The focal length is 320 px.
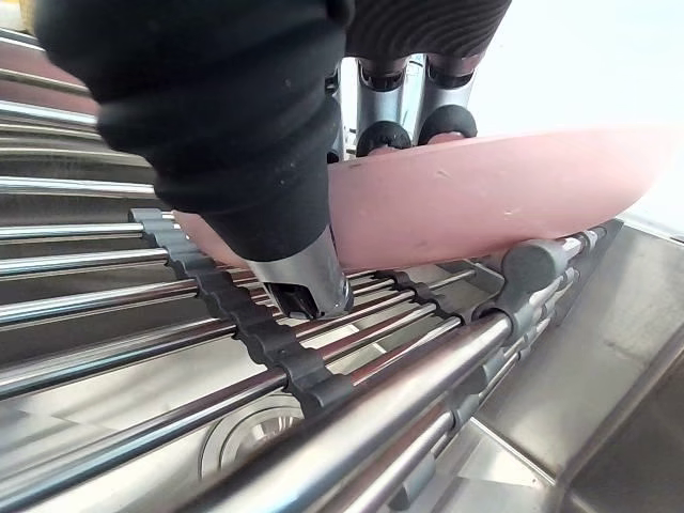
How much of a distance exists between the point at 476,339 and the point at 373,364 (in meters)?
0.033

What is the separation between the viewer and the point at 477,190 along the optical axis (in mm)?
87

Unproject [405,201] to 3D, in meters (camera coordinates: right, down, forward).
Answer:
(0.019, -0.018, 0.087)

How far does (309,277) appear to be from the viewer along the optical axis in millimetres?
79

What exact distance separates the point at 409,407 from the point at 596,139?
3.58 inches

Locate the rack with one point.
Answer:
[267, 342]

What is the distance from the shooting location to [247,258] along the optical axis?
2.86 inches

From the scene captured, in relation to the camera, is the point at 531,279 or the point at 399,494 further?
the point at 531,279

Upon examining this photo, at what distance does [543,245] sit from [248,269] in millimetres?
93

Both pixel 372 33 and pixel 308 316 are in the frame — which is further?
pixel 308 316

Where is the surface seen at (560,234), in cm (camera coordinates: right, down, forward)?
(7.1, -1.1, 10.0)

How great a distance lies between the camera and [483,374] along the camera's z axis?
0.094 m

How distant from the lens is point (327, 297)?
0.291 ft

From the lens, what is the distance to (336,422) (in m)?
0.061

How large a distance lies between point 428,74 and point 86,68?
0.381 feet

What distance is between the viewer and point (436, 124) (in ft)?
0.410

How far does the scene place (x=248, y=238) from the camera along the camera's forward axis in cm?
6.5
